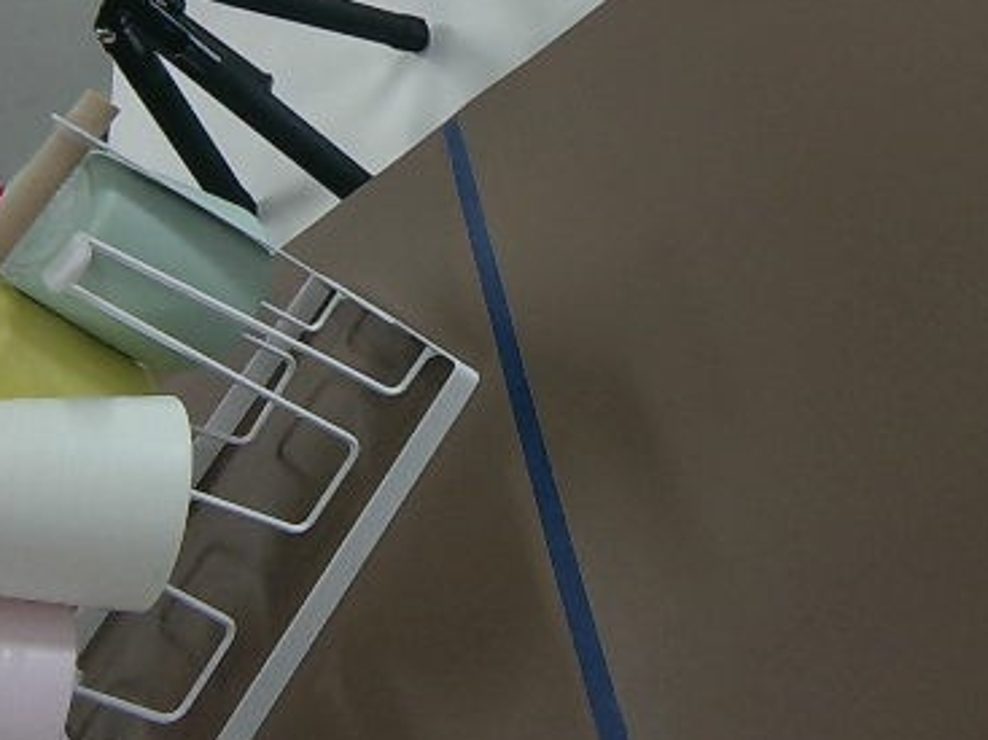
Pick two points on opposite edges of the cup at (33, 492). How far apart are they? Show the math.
Real size ≈ 6.5 cm
Edges: (33, 399), (33, 598)
Size in pixels = 598 − 399 = 199 px
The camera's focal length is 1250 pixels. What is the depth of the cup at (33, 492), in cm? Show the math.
Distance = focal length × real size ÷ size in pixels = 1250 × 6.5 ÷ 199 = 40.8 cm
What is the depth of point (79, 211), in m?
0.443
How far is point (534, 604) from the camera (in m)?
0.438
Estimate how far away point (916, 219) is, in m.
0.431
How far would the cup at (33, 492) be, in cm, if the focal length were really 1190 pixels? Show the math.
Distance = focal length × real size ÷ size in pixels = 1190 × 6.5 ÷ 199 = 38.9 cm
